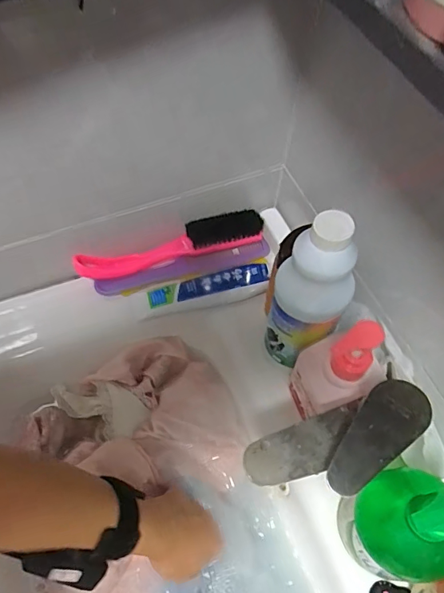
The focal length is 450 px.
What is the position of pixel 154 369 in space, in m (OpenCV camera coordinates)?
(-0.082, 0.088, 0.531)

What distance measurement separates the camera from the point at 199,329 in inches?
21.19

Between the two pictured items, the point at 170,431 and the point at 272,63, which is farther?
the point at 170,431

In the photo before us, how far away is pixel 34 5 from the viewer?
312 mm

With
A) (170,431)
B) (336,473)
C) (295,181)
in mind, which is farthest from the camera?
(295,181)

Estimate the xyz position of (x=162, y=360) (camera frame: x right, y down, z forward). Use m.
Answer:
(-0.073, 0.078, 0.535)

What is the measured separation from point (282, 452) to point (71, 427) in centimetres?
28.0

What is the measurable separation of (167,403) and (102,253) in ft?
0.63

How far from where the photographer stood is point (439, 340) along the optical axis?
413mm

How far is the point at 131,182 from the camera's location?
1.525 ft

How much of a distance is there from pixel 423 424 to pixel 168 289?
301 millimetres

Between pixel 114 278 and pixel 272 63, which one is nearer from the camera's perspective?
pixel 272 63

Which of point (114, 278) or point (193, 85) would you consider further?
point (114, 278)

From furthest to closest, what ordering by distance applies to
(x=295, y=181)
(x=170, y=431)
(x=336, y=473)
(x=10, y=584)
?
(x=295, y=181), (x=170, y=431), (x=10, y=584), (x=336, y=473)

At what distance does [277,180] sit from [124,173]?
0.19 metres

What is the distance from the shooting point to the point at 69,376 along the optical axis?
20.21 inches

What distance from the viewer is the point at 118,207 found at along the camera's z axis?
48.2cm

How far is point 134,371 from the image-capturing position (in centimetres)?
51.8

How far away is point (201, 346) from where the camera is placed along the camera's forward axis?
21.40 inches

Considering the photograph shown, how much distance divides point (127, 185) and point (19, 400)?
0.28 metres

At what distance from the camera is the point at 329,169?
54.6 centimetres

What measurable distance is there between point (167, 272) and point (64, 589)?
35.4cm

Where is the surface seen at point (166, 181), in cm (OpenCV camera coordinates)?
(-6.0, -11.8, 48.3)
